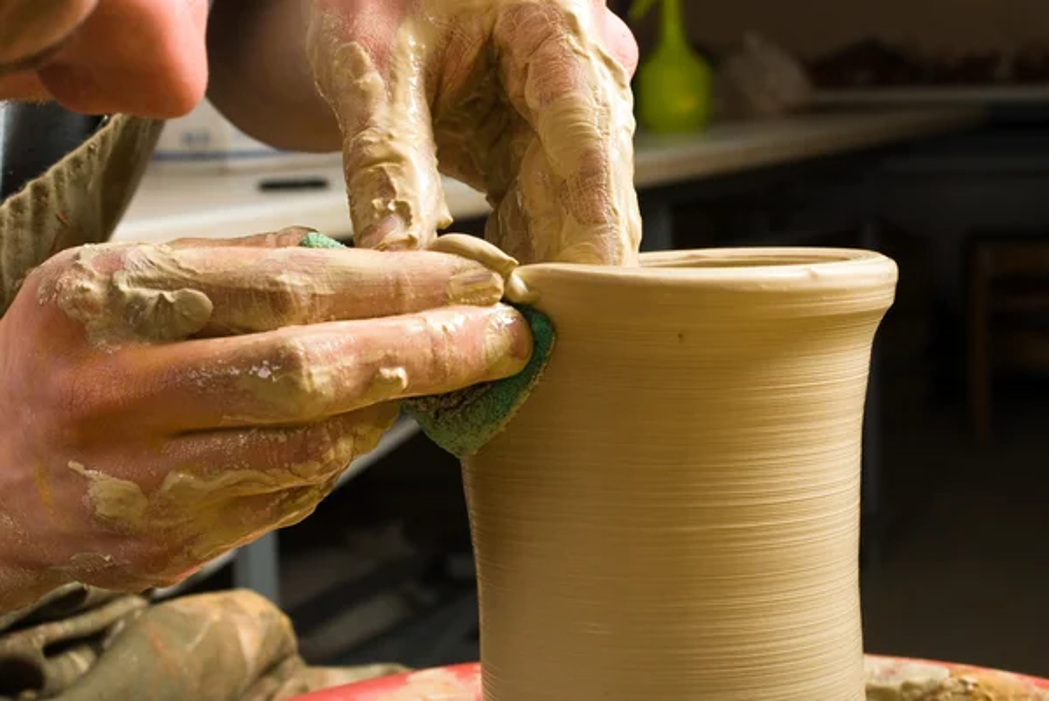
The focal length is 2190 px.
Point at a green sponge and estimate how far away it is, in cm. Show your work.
Location: (474, 401)
Endpoints: (299, 243), (513, 416)
Size in the image = sqrt((513 - 299)**2 + (416 - 243)**2) = 275 px
Real size ~ 6.4 cm
Depth = focal length * real size / size in the image = 2190 * 6.4 / 275 = 51.0 cm
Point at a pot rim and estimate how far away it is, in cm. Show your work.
Location: (742, 268)
Endpoints: (518, 271), (896, 268)
Size in the image = sqrt((896 - 518)**2 + (271 - 268)**2) = 378 px
Real size ~ 9.0 cm
Depth = focal length * real size / size in the image = 2190 * 9.0 / 378 = 52.1 cm
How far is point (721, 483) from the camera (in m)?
0.513
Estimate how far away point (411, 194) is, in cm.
52.9
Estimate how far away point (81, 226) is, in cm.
66.6
